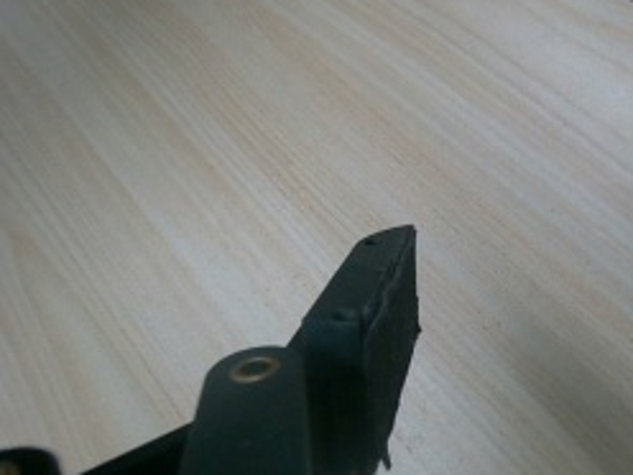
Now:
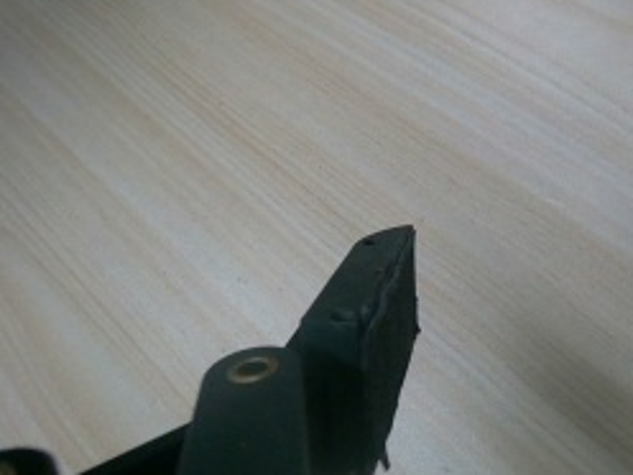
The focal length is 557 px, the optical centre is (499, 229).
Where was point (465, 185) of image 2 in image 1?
[550, 290]
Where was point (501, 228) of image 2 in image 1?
[586, 345]
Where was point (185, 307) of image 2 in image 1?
hidden
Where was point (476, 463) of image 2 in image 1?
out of view
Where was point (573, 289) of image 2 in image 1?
out of view
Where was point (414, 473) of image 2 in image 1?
out of view
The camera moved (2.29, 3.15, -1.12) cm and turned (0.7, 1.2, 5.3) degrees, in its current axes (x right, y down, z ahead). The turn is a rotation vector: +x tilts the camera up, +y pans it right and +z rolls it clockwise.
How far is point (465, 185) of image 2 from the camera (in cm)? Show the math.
Same point in image 1: (550, 290)
Lens distortion: small
With the camera's turn undone = (550, 290) rotated by (-0.7, -1.2, -5.3) degrees = (544, 292)
Parallax in y = 292 - 185 = 107 px
Pixels from centre = 292 - 229 = 63 px
Depth = (focal length * move down - pixels from centre * move ahead) / parallax = (557 * 3.15 - 63 * (-1.12)) / 107 = (1754.55 - (-70.56)) / 107 = 1825.11 / 107 = 17.1 cm
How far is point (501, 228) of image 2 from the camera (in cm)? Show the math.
Same point in image 1: (586, 345)
Lens distortion: small
With the camera's turn undone = (586, 345) rotated by (-0.7, -1.2, -5.3) degrees = (585, 344)
Parallax in y = 344 - 228 = 116 px
Pixels from centre = 344 - 229 = 115 px
Depth = (focal length * move down - pixels from centre * move ahead) / parallax = (557 * 3.15 - 115 * (-1.12)) / 116 = (1754.55 - (-128.8)) / 116 = 1883.35 / 116 = 16.2 cm
